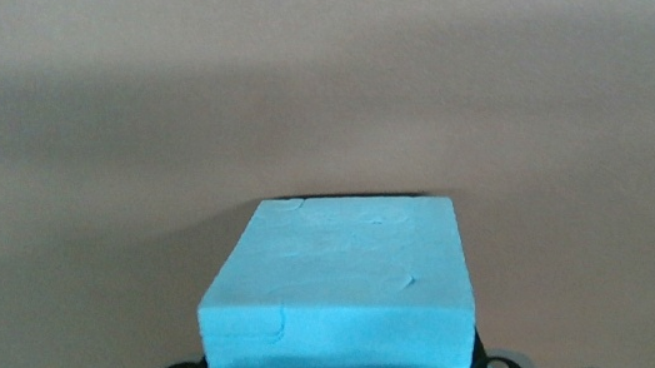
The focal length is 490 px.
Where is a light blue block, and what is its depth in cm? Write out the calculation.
Position in the image: (338, 312)
Endpoints: (199, 318), (474, 318)
Size in pixels = 474 − 199 = 275 px
Actual size ≈ 6.0 cm
Depth = focal length × actual size ÷ size in pixels = 490 × 6.0 ÷ 275 = 10.7 cm
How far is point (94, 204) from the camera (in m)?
0.164
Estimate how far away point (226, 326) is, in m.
0.105
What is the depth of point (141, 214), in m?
0.166
